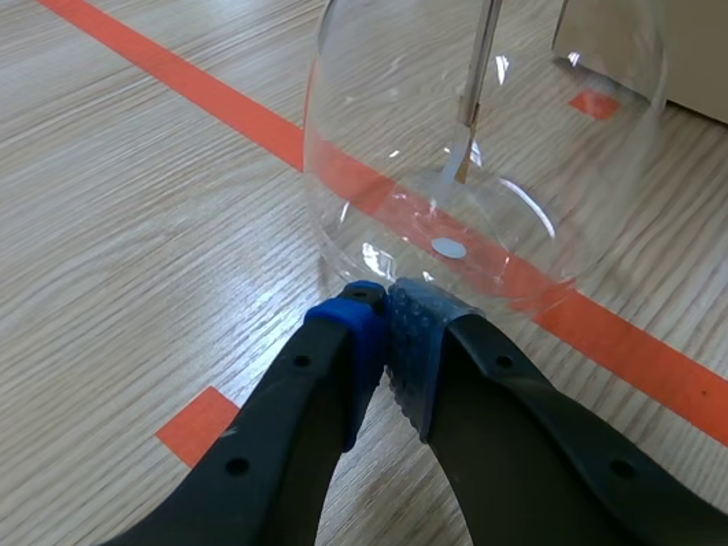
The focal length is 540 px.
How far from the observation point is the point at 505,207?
0.650 ft

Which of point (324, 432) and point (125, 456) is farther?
point (125, 456)

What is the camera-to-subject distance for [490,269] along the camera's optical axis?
0.177 m

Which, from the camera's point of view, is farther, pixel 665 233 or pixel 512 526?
pixel 665 233

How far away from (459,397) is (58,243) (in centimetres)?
15.9

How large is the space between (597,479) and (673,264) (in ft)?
0.475

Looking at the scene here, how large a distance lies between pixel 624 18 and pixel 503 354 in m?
0.208

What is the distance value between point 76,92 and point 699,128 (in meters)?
0.282

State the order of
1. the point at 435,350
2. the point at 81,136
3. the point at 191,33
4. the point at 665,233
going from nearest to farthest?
the point at 435,350 → the point at 665,233 → the point at 81,136 → the point at 191,33

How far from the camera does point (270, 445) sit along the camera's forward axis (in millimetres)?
69

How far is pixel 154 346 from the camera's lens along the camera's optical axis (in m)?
0.160

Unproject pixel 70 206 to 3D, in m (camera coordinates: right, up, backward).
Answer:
(-0.112, 0.025, -0.200)

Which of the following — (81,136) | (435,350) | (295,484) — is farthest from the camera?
(81,136)

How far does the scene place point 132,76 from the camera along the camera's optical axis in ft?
0.856

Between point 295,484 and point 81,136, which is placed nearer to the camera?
point 295,484

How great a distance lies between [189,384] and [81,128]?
0.478ft

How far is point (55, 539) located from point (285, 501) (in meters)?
0.096

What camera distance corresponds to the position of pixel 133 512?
12.9cm

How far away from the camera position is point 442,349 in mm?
100

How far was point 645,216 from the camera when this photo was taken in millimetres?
198

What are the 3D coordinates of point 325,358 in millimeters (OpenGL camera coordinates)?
(-6, -14, -90)

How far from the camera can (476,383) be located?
88mm

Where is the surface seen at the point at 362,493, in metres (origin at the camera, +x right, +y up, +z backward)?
(0.000, -0.055, -0.133)
